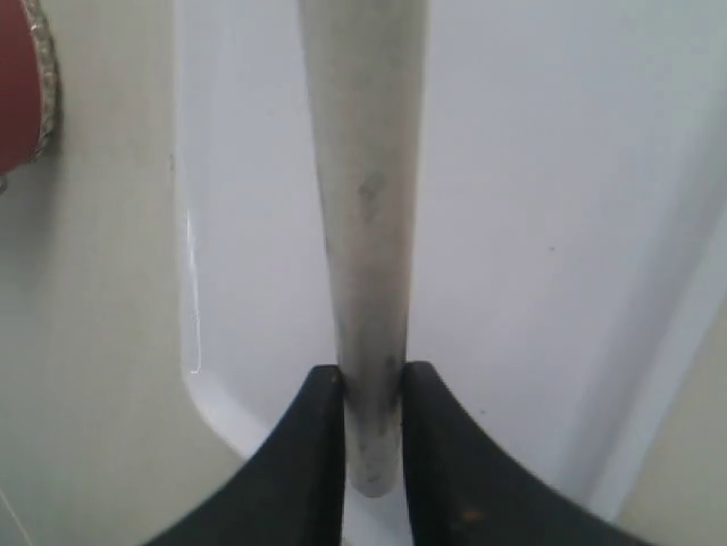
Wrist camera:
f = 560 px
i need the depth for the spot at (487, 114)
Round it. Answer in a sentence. From the viewpoint of this photo, the spot at (487, 114) is 15 centimetres away.
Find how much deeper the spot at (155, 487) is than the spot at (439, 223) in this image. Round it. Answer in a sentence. Taking the spot at (439, 223) as the reference, the spot at (155, 487) is farther away by 20 centimetres.
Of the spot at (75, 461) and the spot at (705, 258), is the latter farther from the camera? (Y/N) N.
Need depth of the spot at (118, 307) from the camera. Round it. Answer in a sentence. The spot at (118, 307) has a depth from the camera of 33 centimetres.
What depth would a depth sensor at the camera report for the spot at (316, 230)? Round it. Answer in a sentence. The spot at (316, 230) is at a depth of 21 centimetres.
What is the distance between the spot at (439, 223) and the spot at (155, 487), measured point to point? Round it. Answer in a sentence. A straight line from the spot at (439, 223) to the spot at (155, 487) would be 30 centimetres long.
